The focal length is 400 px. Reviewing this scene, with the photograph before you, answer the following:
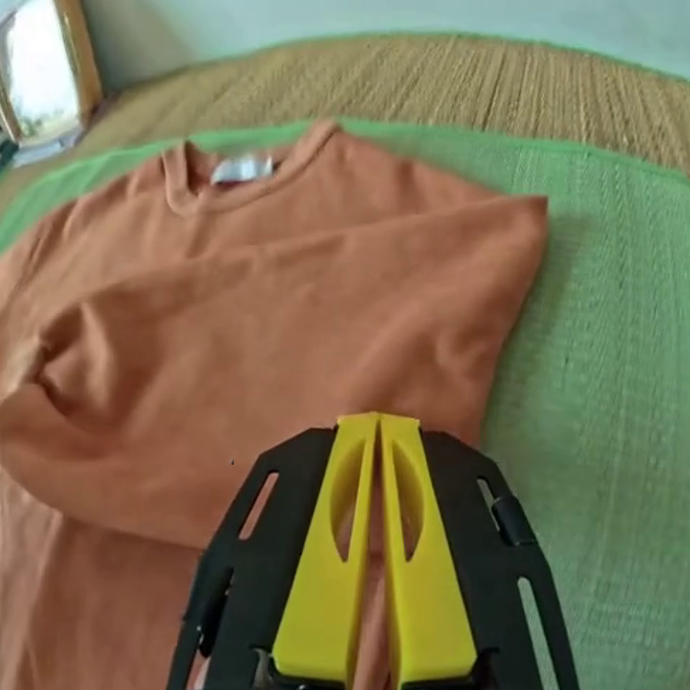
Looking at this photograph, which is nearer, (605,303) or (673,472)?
(673,472)

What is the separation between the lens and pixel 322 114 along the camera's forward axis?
1.405ft

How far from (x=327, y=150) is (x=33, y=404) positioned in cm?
31.6

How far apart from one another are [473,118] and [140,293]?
357mm

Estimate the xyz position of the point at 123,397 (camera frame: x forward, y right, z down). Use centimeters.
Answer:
(27.0, -16.5, 3.2)

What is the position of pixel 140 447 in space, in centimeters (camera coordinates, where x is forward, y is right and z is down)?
(25.3, -14.4, 6.5)

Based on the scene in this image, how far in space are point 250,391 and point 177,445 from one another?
6.1cm

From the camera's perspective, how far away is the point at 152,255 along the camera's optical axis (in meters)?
0.358

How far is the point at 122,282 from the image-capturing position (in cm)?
30.8

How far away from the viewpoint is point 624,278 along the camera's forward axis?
23.9 centimetres

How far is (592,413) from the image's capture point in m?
0.198

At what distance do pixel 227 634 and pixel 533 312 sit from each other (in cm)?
24.5

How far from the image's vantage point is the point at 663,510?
6.27 inches

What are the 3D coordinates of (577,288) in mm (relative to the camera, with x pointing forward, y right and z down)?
(242, 155, -44)

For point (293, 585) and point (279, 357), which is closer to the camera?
point (293, 585)

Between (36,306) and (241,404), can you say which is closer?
(241,404)

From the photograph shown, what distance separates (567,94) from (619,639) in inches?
20.48

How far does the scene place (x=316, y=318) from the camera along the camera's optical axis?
27.1 centimetres

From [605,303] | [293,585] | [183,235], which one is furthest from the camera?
[183,235]

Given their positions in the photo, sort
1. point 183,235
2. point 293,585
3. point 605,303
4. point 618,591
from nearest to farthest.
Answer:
point 293,585
point 618,591
point 605,303
point 183,235

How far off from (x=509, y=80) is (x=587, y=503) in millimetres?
470

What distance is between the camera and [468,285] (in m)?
0.249

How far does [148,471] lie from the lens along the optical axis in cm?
24.0
